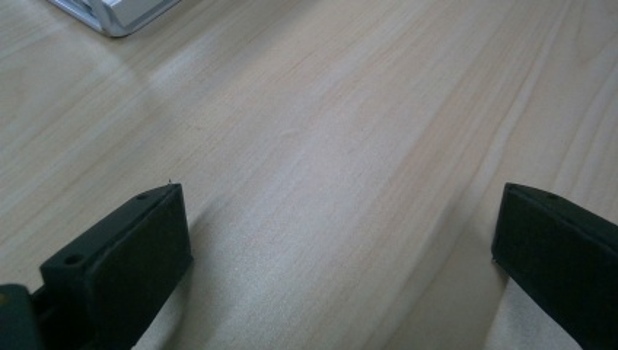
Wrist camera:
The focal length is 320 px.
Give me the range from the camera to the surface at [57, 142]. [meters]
roughly 0.154 m

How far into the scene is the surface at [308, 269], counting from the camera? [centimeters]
roughly 12.3 cm

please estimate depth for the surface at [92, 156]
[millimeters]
roughly 149 mm

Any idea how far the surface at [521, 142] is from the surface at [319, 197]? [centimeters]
roughly 10.0 cm

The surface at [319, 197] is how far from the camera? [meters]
roughly 0.137 m

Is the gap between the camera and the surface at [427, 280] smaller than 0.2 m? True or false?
true

